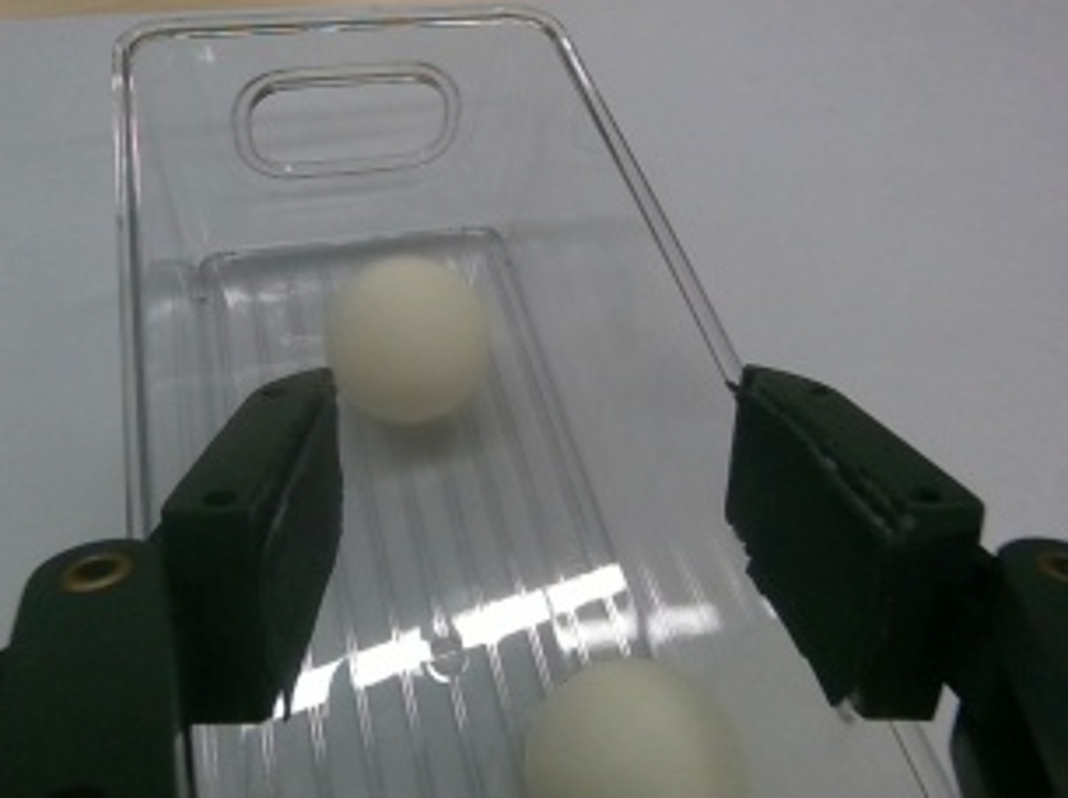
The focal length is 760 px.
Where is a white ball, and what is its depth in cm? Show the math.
Position in the image: (407, 320)
Edge pixels: (407, 257), (407, 421)
Size in the image = 421 - 257 = 164 px
Physical size ≈ 4.0 cm
Distance = focal length * physical size / size in the image = 760 * 4.0 / 164 = 18.5 cm
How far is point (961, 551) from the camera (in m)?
0.059
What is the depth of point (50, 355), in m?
0.199
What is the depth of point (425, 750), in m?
0.159
